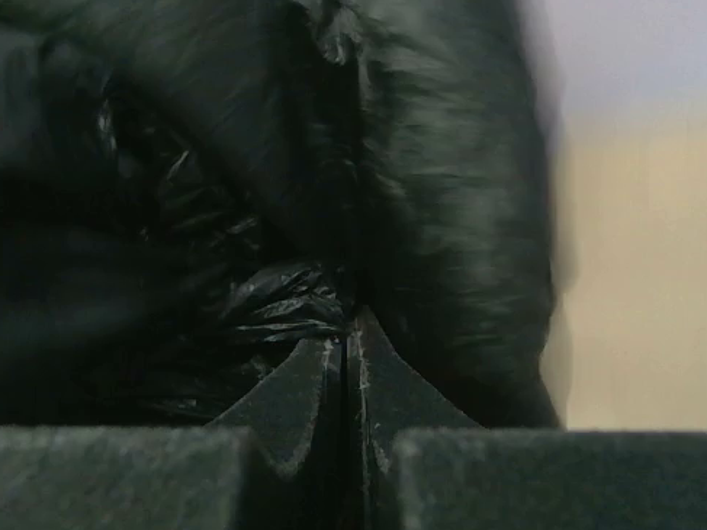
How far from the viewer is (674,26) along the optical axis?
1.901ft

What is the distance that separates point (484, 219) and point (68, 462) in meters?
0.130

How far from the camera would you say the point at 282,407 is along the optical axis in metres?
0.086

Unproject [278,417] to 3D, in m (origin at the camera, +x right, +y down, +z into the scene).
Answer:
(-0.010, 0.020, 0.083)

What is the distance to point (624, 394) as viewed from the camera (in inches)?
19.43

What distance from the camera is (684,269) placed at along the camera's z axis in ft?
1.751

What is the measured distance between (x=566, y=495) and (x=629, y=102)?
27.90 inches

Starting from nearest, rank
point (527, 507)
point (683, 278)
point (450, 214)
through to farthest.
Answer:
point (527, 507), point (450, 214), point (683, 278)

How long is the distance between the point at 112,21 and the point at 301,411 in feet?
0.357

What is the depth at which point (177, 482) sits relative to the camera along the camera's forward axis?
3.2 cm

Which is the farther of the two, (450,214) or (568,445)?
(450,214)

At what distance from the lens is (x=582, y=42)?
24.57 inches

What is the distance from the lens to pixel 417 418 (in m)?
0.082

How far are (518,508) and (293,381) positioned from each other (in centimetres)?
6.8

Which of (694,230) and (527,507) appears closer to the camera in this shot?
(527,507)

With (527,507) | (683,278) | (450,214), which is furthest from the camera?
(683,278)

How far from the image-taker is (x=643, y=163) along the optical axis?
62.7cm

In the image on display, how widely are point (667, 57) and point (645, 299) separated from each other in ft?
0.817

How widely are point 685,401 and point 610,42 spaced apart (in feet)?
1.154

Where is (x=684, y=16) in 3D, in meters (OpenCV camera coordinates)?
(0.304, -0.228, 0.570)

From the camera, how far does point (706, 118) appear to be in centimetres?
62.2

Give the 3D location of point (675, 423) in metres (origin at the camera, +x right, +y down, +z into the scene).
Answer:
(0.235, 0.116, 0.461)

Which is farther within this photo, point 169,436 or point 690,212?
point 690,212
